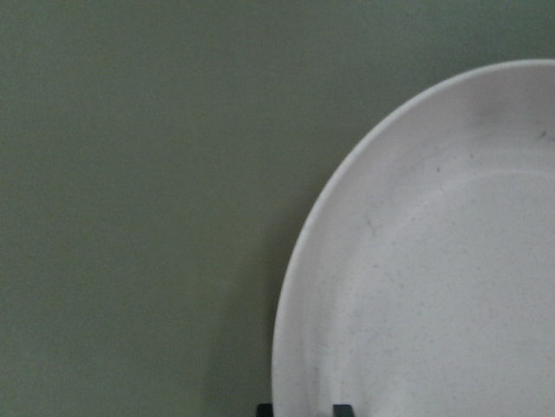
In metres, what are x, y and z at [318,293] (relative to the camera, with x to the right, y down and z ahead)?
(0.015, 0.031, 0.150)

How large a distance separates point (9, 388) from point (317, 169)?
5.61 inches

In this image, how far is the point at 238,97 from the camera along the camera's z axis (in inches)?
6.47

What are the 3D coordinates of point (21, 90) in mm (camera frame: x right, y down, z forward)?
(-97, -45, 152)

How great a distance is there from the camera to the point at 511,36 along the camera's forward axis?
185mm

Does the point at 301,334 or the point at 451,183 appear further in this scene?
the point at 451,183

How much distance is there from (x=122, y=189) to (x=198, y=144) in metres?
0.034

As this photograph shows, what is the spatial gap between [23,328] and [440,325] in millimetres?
159

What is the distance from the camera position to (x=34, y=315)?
0.149 meters

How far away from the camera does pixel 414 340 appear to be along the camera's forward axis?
160mm

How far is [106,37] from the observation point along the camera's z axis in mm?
158

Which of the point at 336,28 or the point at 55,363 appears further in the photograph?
the point at 336,28

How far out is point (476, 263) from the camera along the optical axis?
16.7cm

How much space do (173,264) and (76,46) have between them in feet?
0.303

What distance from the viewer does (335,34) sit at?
0.172 m

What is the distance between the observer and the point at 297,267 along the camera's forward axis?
13.9cm

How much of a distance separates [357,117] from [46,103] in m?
0.124

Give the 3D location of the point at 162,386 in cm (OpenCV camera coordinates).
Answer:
(-4.4, 6.7, 15.4)

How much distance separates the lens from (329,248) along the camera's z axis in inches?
5.94

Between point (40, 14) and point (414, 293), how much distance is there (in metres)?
0.183
